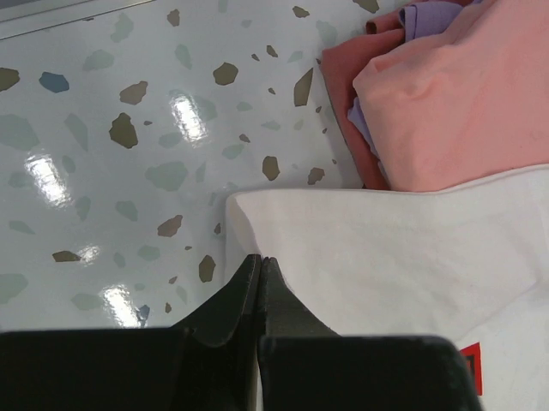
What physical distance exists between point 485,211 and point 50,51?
0.308m

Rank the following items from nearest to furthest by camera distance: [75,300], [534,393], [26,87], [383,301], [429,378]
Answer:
[429,378] → [26,87] → [75,300] → [383,301] → [534,393]

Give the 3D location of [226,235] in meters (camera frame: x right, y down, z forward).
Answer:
(-0.041, 0.021, 0.256)

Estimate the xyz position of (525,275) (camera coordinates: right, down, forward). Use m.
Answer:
(0.200, 0.055, 0.269)

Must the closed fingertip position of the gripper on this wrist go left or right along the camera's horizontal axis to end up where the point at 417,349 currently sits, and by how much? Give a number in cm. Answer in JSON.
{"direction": "right", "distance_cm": 2.2}

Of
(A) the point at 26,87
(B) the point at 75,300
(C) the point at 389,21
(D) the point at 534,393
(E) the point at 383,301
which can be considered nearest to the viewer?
(A) the point at 26,87

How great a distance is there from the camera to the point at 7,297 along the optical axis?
213mm

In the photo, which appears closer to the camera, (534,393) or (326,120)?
(326,120)

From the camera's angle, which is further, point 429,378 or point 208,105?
point 208,105

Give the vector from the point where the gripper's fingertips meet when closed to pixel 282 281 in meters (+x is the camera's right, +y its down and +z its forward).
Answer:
(0.009, 0.000, -0.038)

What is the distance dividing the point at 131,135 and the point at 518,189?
282 millimetres

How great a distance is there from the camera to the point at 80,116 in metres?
0.213

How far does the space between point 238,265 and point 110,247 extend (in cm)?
9.1

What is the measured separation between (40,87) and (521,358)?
21.34 inches

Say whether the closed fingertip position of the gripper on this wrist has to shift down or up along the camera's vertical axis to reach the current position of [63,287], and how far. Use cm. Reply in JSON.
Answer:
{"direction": "down", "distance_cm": 2.9}

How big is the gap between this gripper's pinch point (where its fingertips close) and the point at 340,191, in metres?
0.115

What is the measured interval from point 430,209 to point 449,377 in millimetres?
213

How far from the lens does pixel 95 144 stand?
0.219 m

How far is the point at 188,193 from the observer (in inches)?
9.55

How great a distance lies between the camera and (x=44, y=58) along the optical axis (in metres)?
0.203

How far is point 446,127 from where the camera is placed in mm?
215

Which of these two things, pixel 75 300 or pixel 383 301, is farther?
pixel 383 301

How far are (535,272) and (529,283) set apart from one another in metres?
0.011

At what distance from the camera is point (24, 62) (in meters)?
0.200

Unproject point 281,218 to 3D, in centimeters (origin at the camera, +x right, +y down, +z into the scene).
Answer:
(0.1, 0.8, 25.6)

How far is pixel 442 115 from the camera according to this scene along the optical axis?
21.0 cm

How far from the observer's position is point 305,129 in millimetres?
267
